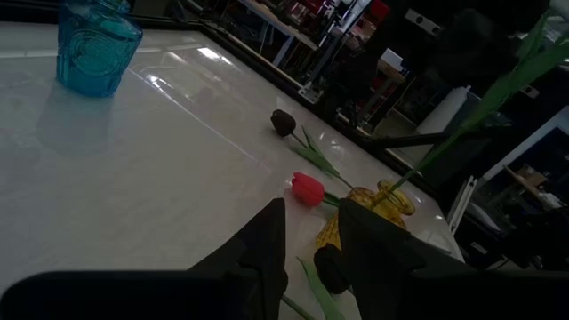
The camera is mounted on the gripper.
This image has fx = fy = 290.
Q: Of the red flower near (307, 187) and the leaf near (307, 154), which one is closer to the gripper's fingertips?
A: red flower
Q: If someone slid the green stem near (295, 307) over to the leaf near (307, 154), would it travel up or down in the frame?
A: up
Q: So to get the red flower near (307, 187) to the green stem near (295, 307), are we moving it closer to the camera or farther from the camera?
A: closer
